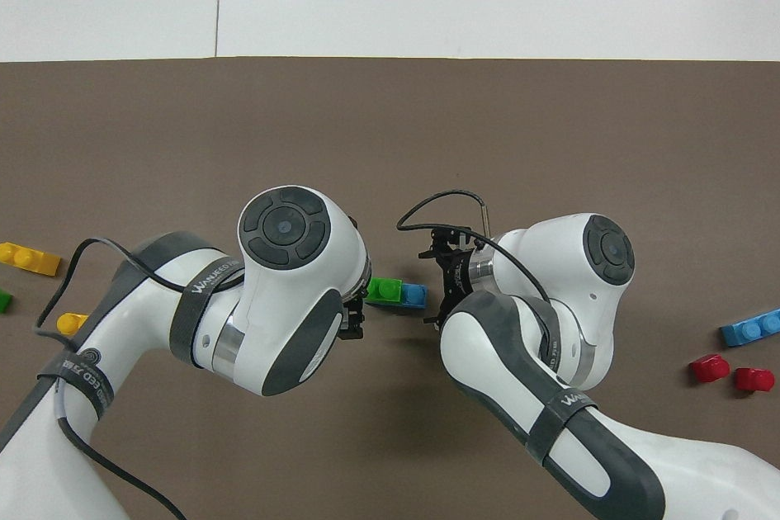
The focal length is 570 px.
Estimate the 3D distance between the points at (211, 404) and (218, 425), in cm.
3.2
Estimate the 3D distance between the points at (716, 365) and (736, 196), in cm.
27.3
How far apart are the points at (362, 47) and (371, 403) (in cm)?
56.3
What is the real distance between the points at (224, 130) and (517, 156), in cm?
46.1
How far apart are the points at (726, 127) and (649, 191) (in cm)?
15.9
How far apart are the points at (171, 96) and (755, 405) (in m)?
1.016
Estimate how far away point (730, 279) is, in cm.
85.7
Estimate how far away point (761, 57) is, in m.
0.906
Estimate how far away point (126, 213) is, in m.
0.876
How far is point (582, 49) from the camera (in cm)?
90.8
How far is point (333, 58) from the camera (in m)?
0.897
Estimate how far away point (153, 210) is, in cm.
87.6
